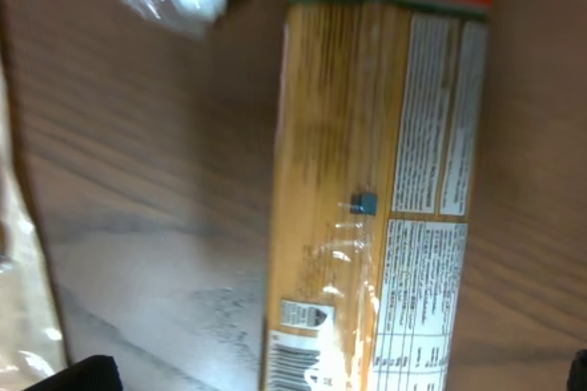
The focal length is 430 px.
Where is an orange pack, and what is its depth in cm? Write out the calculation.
Position in the image: (382, 76)
Edges: (273, 220), (465, 236)
Apparent span = sqrt((465 - 273)**2 + (236 - 220)**2) = 193 px
Real span ~ 7.9 cm
Depth = focal length * real span / apparent span = 430 * 7.9 / 193 = 17.6 cm
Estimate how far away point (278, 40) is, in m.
0.186
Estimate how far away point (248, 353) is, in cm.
20.4
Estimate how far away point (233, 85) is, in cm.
18.5
